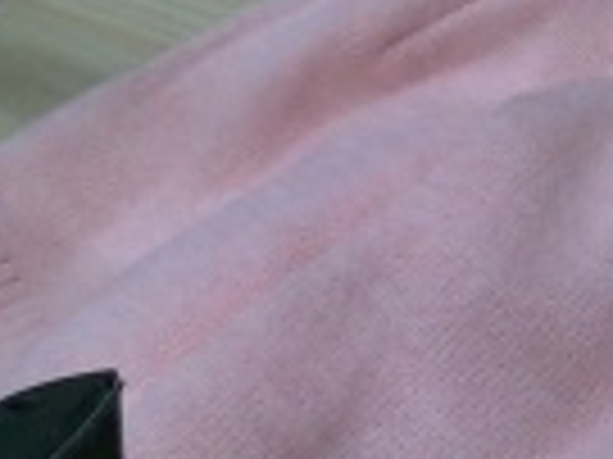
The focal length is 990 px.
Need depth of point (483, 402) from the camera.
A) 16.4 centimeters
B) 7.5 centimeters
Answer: A
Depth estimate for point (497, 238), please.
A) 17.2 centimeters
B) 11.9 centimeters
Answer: A
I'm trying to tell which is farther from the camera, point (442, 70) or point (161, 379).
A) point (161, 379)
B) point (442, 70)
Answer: B
